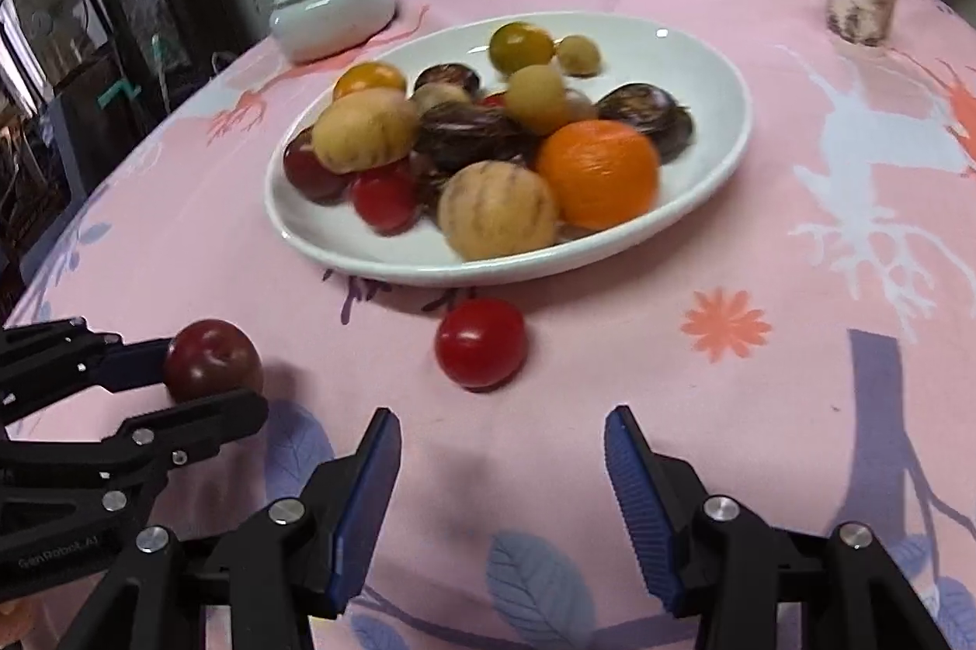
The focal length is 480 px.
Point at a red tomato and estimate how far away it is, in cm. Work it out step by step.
Position in the image: (482, 339)
Opposite edges: (435, 344), (526, 344)
Span in the image = 526 - 435 = 91 px
True span ~ 3.1 cm
Distance = focal length * true span / span in the image = 480 * 3.1 / 91 = 16.4 cm
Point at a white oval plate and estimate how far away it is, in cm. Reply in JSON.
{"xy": [637, 48], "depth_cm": 26.6}
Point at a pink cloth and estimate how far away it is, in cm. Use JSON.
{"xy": [909, 269], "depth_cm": 15.0}
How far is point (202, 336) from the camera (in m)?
0.142
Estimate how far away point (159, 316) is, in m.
0.232
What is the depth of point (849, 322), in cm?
14.7
